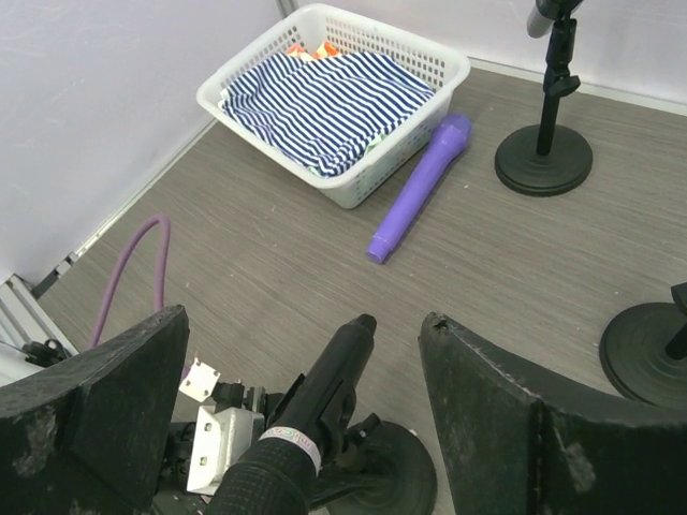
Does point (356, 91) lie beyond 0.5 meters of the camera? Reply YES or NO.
YES.

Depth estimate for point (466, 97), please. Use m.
Roughly 0.707 meters.

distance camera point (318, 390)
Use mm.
That's 281 millimeters.

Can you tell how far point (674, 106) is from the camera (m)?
Roughly 0.606 meters from the viewpoint.

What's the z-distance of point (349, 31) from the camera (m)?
The camera is 0.730 meters from point (349, 31).

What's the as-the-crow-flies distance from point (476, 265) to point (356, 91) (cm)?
The distance is about 31.4 centimeters.

